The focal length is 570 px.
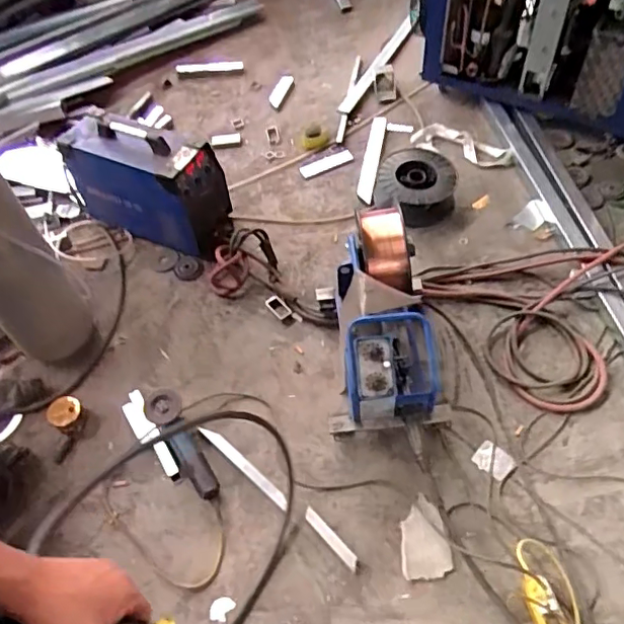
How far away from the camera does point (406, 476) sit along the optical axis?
1355 mm

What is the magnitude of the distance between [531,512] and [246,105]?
161.5 cm

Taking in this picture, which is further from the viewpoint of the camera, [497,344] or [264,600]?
[497,344]

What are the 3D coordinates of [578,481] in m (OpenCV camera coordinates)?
(0.624, 0.396, 1.332)

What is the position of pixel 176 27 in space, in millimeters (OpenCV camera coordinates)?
(-610, -1282, 2572)

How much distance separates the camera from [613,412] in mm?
1419

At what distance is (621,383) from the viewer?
146.3 centimetres

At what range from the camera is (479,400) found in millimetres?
1449

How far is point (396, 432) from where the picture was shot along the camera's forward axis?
1.415m

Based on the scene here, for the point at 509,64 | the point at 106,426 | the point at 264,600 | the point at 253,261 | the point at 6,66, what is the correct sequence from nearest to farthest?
1. the point at 264,600
2. the point at 106,426
3. the point at 253,261
4. the point at 509,64
5. the point at 6,66

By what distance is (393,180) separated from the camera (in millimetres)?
1748

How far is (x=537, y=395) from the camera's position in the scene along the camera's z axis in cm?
144.7

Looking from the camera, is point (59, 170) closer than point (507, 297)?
No

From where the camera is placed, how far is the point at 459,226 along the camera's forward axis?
1775mm

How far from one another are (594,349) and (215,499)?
1.051m

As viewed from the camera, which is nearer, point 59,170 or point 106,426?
point 106,426

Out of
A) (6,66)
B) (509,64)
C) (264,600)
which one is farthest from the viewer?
(6,66)

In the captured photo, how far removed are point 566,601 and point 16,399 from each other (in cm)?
138.1

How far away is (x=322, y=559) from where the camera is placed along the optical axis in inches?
49.54

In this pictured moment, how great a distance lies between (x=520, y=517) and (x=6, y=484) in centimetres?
114.1

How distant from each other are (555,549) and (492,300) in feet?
2.155

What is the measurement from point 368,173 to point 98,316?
942mm

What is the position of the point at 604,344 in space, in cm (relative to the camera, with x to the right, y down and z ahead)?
(78.1, 8.8, 152.3)
